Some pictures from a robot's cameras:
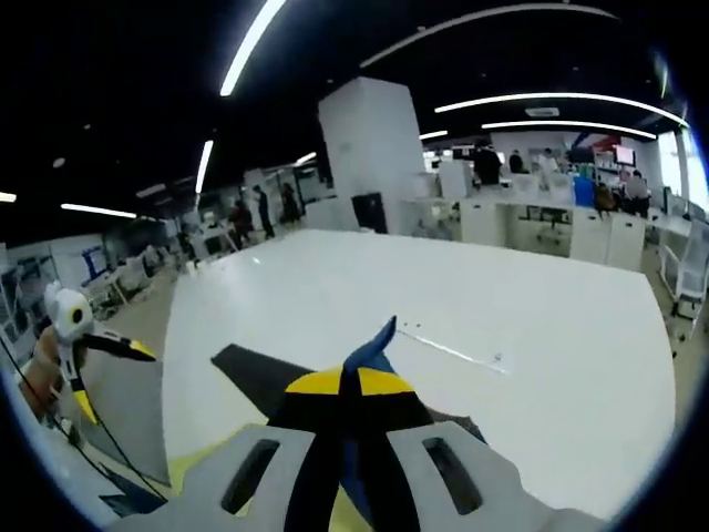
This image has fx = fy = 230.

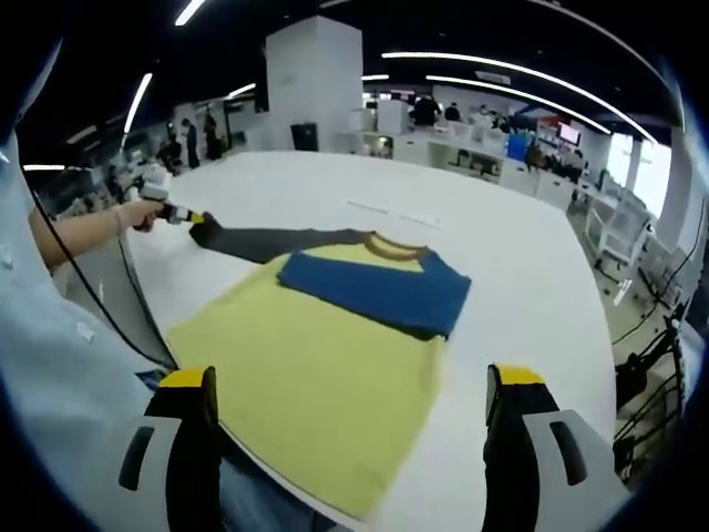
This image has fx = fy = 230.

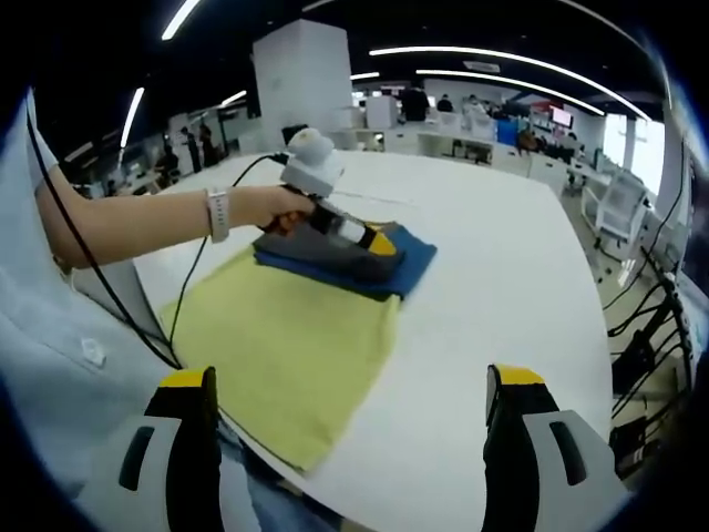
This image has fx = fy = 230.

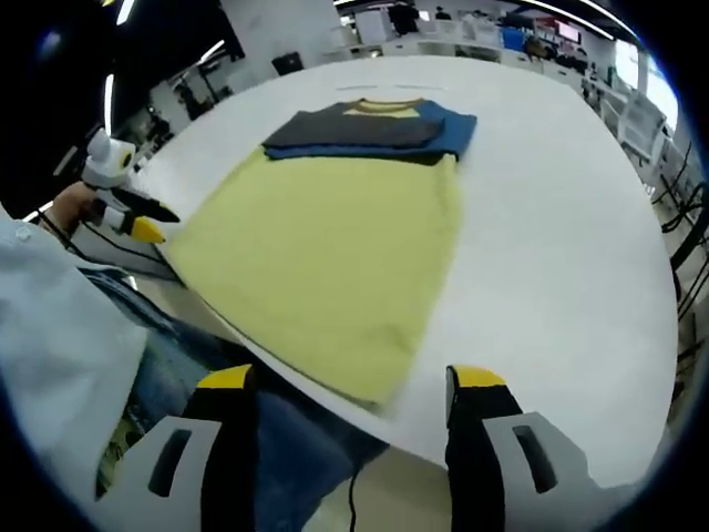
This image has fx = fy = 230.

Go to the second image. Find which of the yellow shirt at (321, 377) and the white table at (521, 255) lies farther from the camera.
the white table
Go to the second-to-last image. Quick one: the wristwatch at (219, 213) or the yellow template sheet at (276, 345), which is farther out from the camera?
the yellow template sheet
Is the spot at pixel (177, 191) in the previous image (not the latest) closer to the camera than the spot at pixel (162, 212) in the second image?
no
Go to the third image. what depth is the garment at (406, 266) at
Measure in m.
about 0.36 m
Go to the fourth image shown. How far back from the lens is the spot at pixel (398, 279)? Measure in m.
about 0.17 m
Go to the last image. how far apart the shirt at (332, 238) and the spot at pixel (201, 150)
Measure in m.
about 0.68 m
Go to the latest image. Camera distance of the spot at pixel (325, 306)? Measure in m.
about 0.17 m
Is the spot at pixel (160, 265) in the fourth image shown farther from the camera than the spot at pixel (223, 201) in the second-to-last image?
yes
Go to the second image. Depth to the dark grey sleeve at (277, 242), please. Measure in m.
about 0.50 m
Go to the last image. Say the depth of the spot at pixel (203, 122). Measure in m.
about 1.00 m
